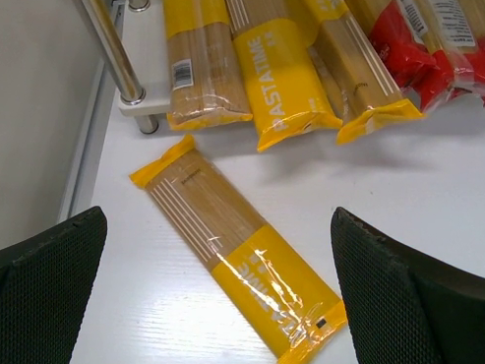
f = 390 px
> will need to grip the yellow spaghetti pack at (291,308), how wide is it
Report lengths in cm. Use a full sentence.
The yellow spaghetti pack at (291,308) is roughly 8cm across.
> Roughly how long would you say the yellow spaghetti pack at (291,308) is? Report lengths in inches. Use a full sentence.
Measured end to end, the yellow spaghetti pack at (291,308) is approximately 10in.
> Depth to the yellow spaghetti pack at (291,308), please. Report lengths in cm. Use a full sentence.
The distance between the lens and the yellow spaghetti pack at (291,308) is 37cm.
